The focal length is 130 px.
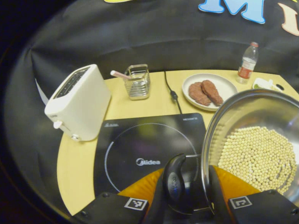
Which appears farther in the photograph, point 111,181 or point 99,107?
point 99,107

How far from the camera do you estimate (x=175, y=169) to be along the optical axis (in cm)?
11.9

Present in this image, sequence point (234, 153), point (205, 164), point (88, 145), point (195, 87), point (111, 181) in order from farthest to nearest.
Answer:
point (195, 87)
point (88, 145)
point (111, 181)
point (234, 153)
point (205, 164)

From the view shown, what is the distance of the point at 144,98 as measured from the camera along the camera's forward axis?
457mm

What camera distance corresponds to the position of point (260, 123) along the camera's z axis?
0.544 feet

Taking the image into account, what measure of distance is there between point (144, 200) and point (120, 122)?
0.887 feet

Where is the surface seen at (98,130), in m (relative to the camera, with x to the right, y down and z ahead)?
(-0.169, 0.064, 0.370)

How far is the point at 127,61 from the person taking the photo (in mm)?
524

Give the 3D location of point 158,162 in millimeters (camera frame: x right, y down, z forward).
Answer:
(13, 118, 234)

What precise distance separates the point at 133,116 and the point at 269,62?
77.5cm

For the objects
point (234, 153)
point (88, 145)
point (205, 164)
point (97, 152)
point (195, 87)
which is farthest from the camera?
point (195, 87)

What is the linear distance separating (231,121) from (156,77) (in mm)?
432

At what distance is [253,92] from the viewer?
0.142 metres

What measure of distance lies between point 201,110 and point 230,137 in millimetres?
205

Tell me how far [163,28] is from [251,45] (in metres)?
0.365

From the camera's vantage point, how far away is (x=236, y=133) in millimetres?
175

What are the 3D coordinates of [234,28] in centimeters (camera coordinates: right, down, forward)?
(31.6, -42.2, 31.0)

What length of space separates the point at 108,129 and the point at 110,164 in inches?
4.34

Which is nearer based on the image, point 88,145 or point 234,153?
point 234,153

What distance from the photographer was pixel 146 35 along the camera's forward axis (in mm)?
416

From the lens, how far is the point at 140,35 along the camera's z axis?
1.359 feet

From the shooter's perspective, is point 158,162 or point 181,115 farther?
point 181,115

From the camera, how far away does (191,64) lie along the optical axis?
20.28 inches
